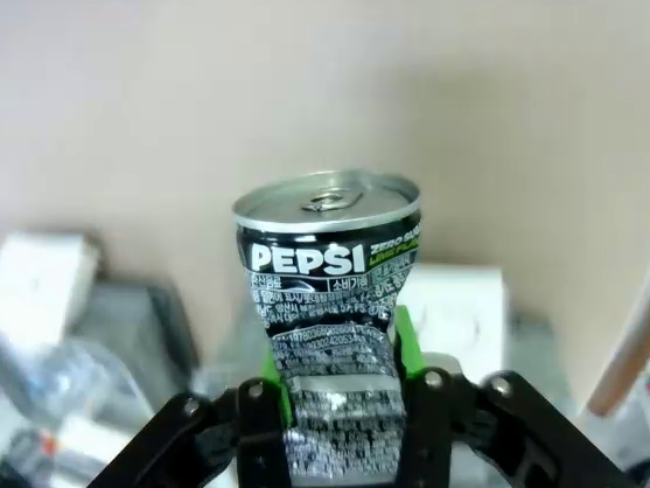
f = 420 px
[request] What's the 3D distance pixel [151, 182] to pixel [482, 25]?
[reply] 277 mm
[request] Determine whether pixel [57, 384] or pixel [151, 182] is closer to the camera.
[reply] pixel [151, 182]
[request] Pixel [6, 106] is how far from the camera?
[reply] 315 mm
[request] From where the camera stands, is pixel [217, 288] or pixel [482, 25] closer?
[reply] pixel [482, 25]
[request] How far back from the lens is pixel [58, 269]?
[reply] 343 mm
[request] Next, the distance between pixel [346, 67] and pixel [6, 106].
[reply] 328 mm
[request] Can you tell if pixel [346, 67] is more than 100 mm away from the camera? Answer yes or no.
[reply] yes
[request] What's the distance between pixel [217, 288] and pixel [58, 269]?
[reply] 155 mm
